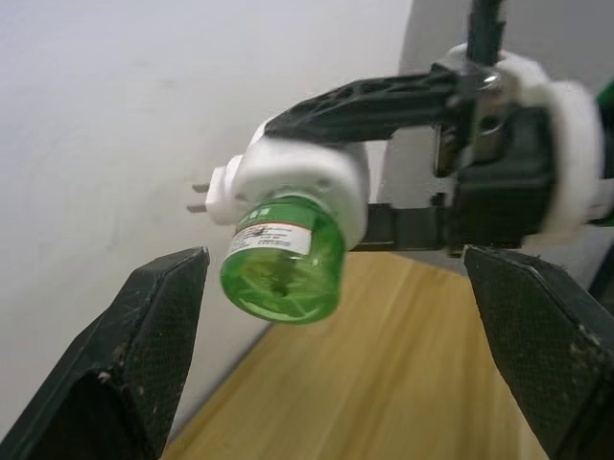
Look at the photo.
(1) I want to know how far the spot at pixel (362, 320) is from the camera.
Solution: 42.5 centimetres
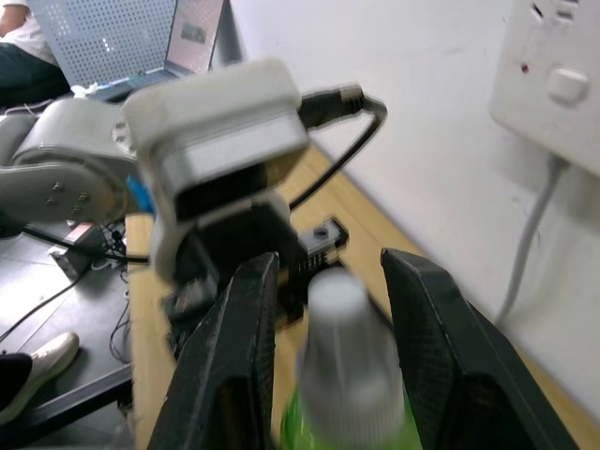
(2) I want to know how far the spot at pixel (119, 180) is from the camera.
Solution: 18.1 centimetres
